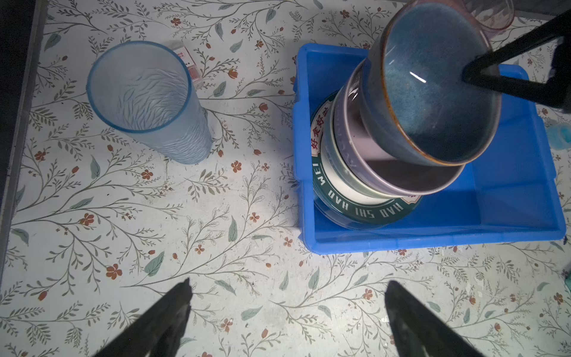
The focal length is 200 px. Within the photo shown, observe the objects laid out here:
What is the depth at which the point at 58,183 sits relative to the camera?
274mm

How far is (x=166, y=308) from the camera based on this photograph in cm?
7.7

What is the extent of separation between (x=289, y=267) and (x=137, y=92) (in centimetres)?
28.4

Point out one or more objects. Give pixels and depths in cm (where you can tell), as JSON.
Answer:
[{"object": "lilac bowl", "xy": [401, 172]}, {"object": "green lettered plate", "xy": [364, 213], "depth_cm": 28.5}, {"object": "translucent blue tumbler", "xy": [148, 102], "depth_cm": 23.9}]

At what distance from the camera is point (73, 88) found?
29.7 centimetres

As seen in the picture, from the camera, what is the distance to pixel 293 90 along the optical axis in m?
0.352

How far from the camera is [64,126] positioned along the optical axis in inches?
11.28

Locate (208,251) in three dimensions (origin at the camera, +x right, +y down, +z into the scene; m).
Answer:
(-0.111, 0.098, 0.288)

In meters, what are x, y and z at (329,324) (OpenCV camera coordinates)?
(0.065, 0.202, 0.297)

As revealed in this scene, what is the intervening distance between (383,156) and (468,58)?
0.129m

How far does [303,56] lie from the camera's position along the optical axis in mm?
253

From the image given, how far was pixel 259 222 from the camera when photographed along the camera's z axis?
0.306 meters

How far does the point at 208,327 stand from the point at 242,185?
188mm

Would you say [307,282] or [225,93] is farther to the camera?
[225,93]

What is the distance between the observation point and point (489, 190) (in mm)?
346

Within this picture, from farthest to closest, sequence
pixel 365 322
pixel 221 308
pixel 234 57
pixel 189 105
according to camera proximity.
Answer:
1. pixel 234 57
2. pixel 365 322
3. pixel 221 308
4. pixel 189 105

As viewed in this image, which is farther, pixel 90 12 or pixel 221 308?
pixel 90 12

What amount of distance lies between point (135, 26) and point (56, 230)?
309 mm
